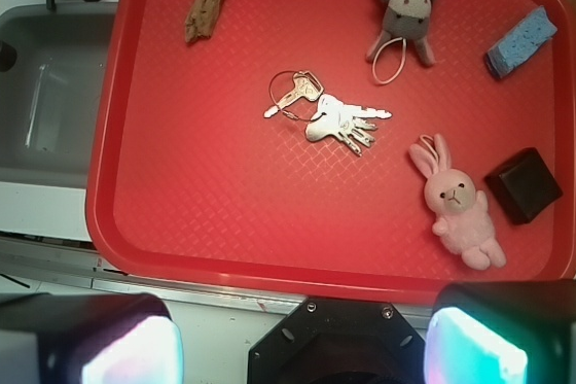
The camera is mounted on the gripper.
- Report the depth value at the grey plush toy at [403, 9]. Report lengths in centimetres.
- It's 26.2 centimetres away.
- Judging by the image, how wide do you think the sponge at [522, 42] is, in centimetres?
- 2.6 centimetres, roughly.
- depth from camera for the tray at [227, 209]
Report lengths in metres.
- The tray at [227, 209] sits about 0.289 metres away.
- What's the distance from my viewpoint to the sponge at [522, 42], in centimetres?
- 27.1 centimetres.
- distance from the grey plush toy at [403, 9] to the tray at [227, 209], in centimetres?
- Approximately 21.6 centimetres.
